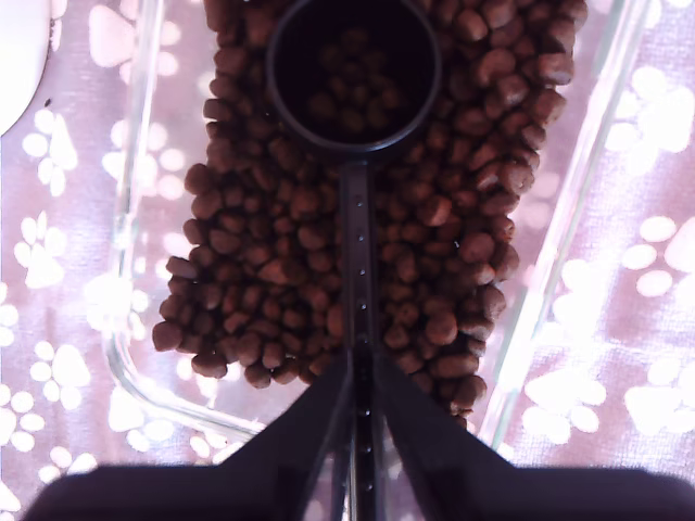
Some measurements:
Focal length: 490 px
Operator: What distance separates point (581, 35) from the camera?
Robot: About 16.4 centimeters.
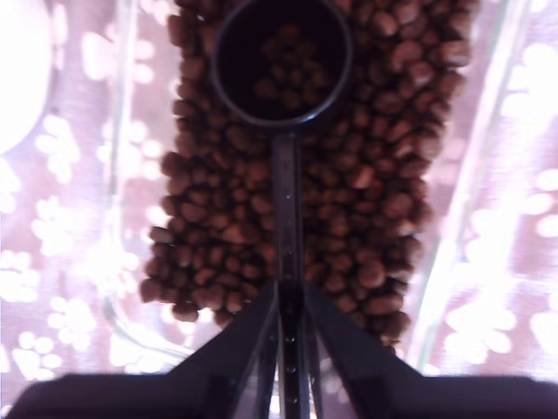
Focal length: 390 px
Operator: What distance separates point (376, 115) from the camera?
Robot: About 13.9 centimeters.
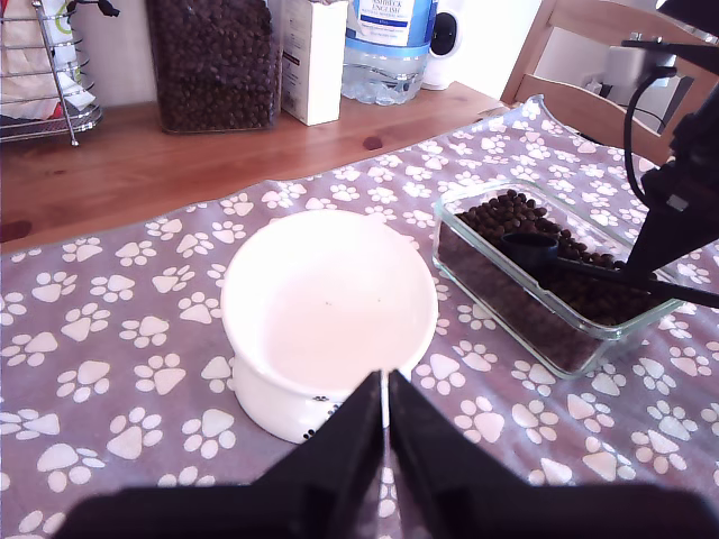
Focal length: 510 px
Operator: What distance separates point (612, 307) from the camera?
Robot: About 37.7 centimeters.
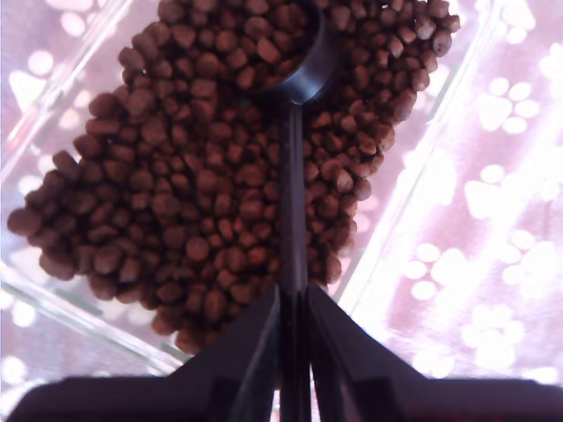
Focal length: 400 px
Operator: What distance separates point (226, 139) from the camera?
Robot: About 15.2 centimeters.
